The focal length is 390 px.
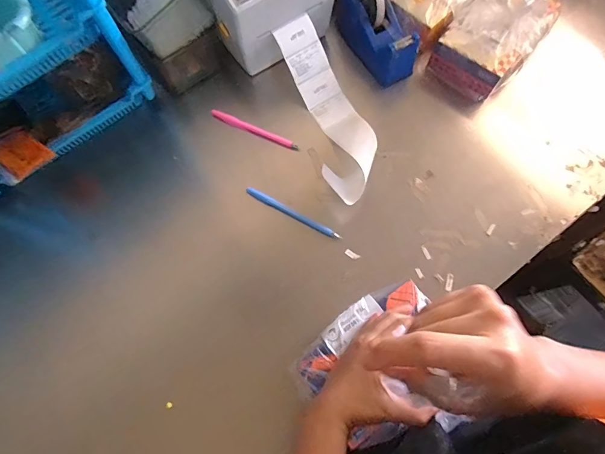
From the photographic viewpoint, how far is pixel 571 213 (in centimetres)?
57.7

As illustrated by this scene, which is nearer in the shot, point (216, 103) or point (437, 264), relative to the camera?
point (437, 264)

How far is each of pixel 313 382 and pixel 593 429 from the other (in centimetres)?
27.4

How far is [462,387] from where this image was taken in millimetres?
234

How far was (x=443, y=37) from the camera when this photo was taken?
0.61m

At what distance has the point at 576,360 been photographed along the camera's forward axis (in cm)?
27.4

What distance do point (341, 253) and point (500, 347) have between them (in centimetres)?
36.0

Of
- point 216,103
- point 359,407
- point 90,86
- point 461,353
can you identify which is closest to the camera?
point 461,353

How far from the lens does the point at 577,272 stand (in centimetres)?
60.0

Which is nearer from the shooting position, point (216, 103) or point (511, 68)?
point (511, 68)

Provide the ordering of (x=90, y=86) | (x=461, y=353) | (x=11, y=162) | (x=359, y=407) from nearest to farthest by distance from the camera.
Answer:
(x=461, y=353)
(x=359, y=407)
(x=11, y=162)
(x=90, y=86)

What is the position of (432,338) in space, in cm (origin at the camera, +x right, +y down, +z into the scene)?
(7.0, 6.1, 21.2)

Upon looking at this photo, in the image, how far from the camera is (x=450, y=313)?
0.24 meters

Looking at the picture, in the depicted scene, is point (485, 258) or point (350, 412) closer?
point (350, 412)

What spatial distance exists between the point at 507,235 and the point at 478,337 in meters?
0.40

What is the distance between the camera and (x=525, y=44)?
0.59 m

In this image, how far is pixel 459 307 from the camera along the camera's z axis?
243 millimetres

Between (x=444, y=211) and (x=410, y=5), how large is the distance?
0.33 meters

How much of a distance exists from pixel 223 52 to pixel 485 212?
1.580 ft

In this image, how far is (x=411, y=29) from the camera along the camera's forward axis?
63.1cm

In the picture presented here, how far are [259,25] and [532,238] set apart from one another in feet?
1.62

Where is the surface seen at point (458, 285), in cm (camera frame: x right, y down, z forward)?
(21.6, 8.1, 54.2)

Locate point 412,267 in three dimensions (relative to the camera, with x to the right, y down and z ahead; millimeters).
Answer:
(154, 57, 551)
